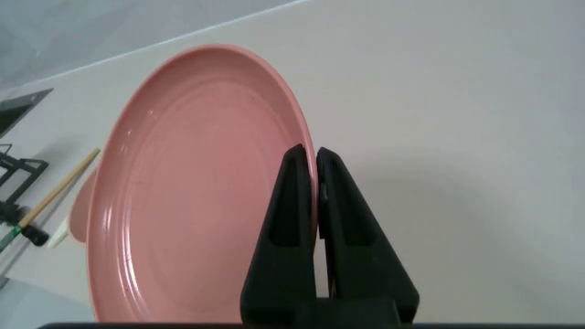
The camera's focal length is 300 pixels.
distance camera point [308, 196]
~9.8 cm

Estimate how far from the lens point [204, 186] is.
~16.1 cm

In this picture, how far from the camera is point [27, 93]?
~94.5 cm

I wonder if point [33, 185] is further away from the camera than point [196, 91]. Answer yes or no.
yes

